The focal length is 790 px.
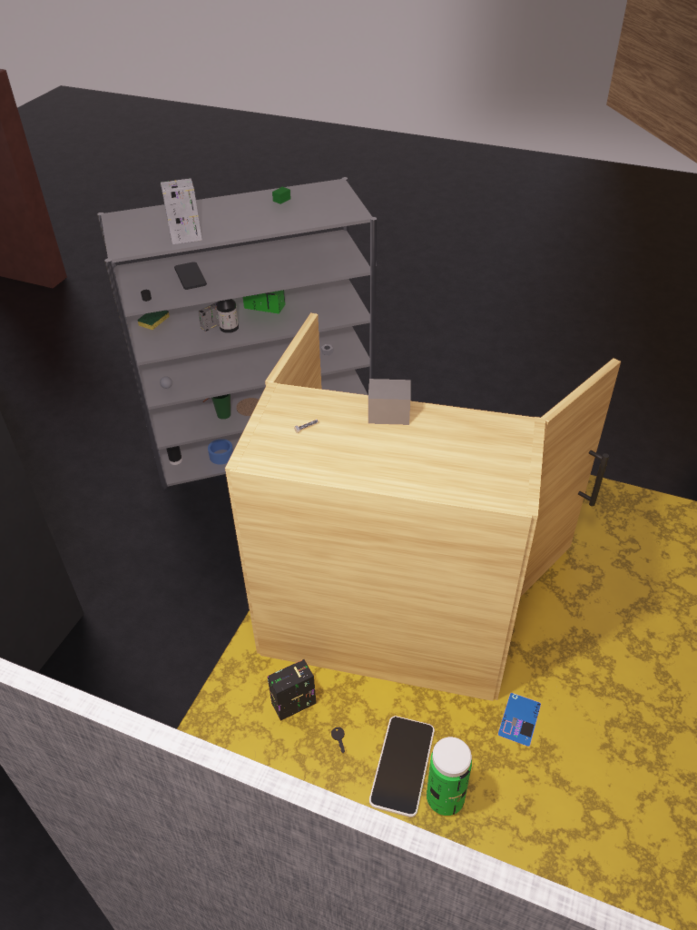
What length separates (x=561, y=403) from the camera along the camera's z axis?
1213mm

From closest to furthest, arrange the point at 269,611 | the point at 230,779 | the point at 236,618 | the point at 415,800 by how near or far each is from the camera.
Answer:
the point at 230,779
the point at 415,800
the point at 269,611
the point at 236,618

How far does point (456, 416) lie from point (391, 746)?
21.84 inches

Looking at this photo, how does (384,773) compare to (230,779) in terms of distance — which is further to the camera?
(384,773)

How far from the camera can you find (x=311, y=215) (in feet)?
8.209

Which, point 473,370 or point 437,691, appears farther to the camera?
point 473,370

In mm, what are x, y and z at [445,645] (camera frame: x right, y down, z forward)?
(158, 294, 1283)

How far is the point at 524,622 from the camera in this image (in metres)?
1.480

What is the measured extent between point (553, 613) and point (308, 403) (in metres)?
0.648

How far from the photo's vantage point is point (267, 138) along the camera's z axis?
5.426m

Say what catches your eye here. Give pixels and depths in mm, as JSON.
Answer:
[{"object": "block", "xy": [388, 401], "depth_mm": 1154}, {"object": "card", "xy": [519, 719], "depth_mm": 1336}]

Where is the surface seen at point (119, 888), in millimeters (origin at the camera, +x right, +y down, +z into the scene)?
(-322, 596, 1106)

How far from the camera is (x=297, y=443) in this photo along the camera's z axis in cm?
115.6

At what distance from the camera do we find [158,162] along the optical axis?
5164 millimetres

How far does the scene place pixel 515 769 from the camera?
4.179ft

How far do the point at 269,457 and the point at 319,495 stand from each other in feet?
0.308

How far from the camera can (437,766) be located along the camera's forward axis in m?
1.133

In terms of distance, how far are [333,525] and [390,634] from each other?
10.31 inches
